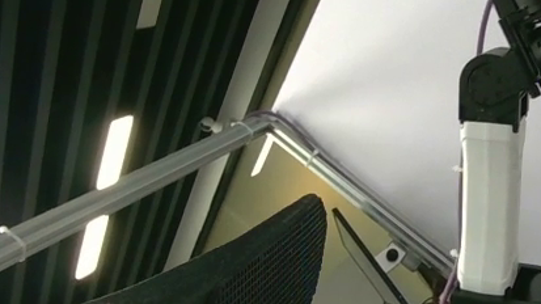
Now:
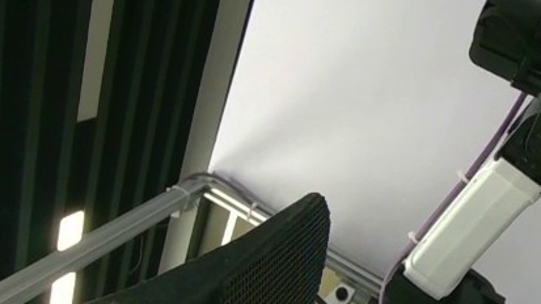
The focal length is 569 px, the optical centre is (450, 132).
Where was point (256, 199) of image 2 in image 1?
[318, 147]
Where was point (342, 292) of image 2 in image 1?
[393, 253]
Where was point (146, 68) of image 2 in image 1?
out of view
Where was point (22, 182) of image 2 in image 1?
[79, 82]
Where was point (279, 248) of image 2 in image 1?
on the gripper
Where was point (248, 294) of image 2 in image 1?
on the gripper
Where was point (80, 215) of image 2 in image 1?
[129, 120]
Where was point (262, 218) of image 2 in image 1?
[322, 166]
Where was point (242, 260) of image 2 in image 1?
on the gripper
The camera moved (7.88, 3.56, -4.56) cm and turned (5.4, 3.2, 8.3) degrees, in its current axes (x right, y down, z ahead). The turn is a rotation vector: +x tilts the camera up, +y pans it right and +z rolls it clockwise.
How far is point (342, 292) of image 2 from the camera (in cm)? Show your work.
In image 1: (393, 253)
Lens distortion: small
Without the rotation = (393, 253) rotated by (-5.4, -3.2, -8.3) degrees = (382, 321)
Parallax in x = 382 - 342 = 40 px
Pixels from centre = 382 - 450 = -68 px
Depth = (focal length * move right - pixels from centre * move ahead) / parallax = (569 * 7.88 - (-68) * (-4.56)) / 40 = (4483.72 - 310.08) / 40 = 4173.64 / 40 = 104.3 cm
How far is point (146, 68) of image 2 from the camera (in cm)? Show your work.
In image 1: out of view, so can't triangulate
Depth ≈ 246.3 cm
